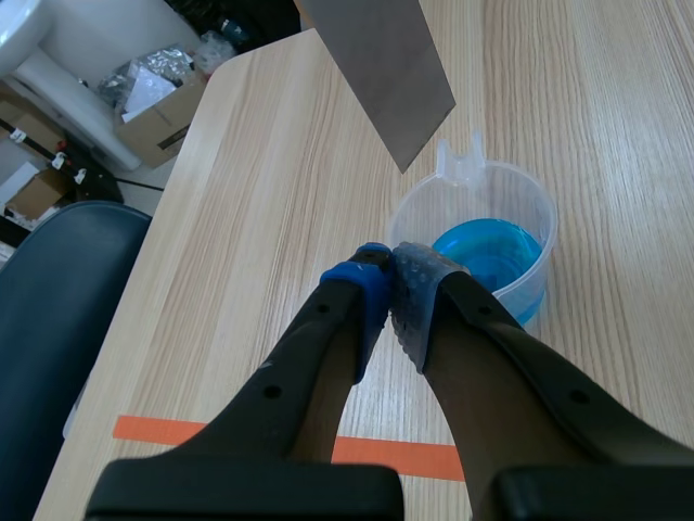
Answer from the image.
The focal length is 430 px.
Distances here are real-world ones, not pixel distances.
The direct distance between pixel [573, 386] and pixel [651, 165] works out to 305 millimeters.
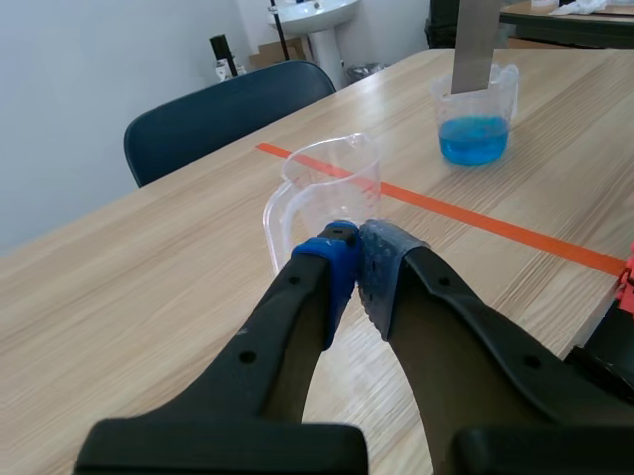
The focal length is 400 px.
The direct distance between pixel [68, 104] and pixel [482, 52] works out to 1960 millimeters.
